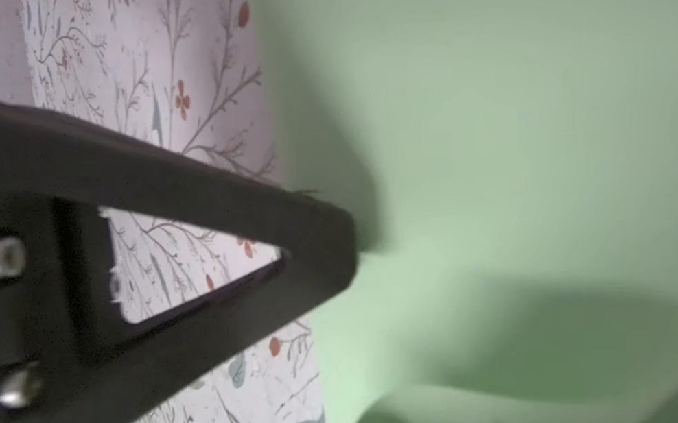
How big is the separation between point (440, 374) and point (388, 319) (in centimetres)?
1.6

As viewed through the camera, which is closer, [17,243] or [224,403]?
[17,243]

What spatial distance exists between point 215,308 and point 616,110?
7.4cm

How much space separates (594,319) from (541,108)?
31 millimetres

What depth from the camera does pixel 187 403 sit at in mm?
235

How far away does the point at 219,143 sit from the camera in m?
0.162

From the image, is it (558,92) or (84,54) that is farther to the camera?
(84,54)

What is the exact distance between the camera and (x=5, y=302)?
7.6 centimetres

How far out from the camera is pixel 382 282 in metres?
0.104

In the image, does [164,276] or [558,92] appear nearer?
[558,92]

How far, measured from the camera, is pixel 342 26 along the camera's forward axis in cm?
9.8

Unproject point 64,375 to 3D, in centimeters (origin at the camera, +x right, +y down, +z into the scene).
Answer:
(-5.1, 2.8, 8.4)

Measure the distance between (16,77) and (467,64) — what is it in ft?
2.052

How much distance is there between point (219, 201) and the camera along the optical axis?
87mm

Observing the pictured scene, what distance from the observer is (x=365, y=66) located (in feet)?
0.310

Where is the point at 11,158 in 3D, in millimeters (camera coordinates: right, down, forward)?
(-52, -8, 73)

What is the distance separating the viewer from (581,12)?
61mm
